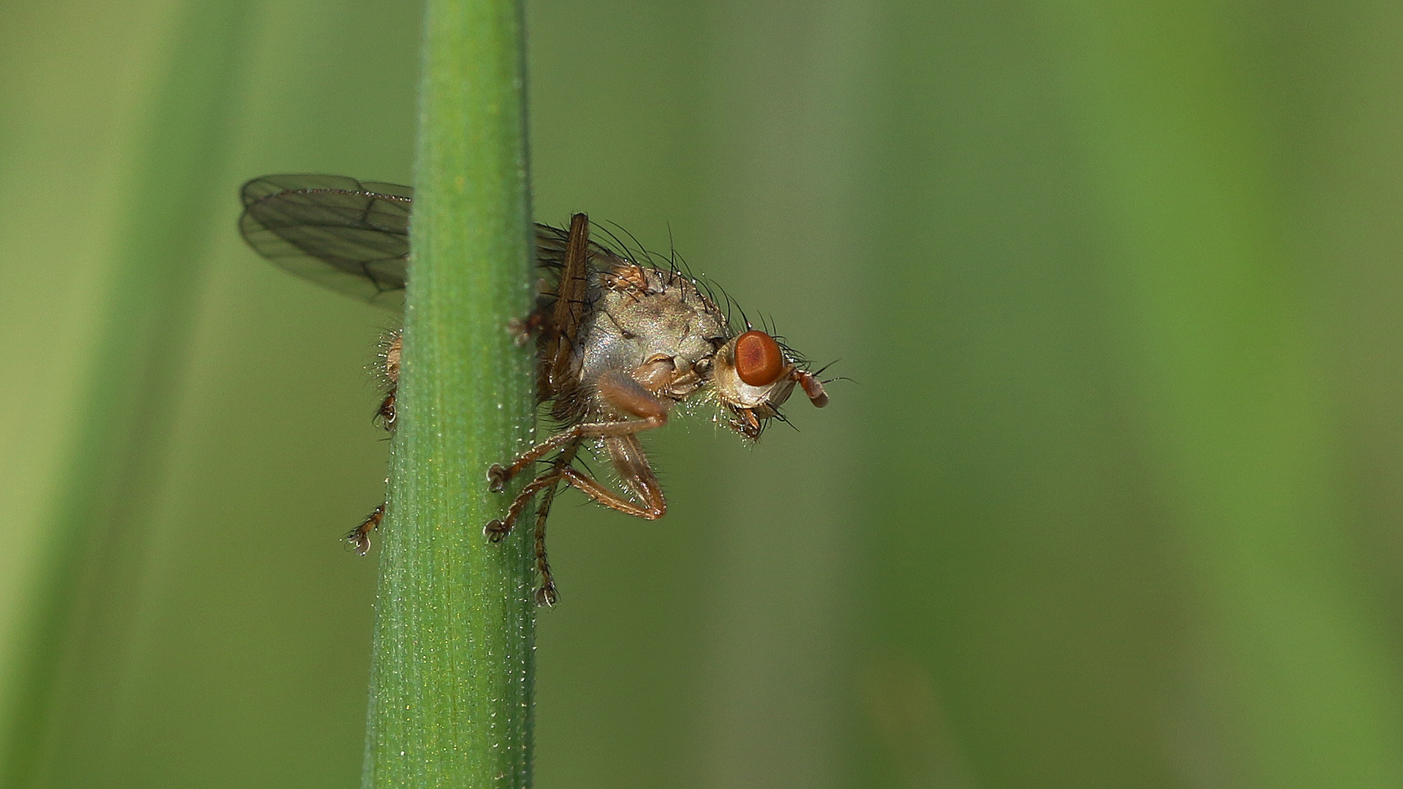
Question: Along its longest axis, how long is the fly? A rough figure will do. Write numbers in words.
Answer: One centimetre

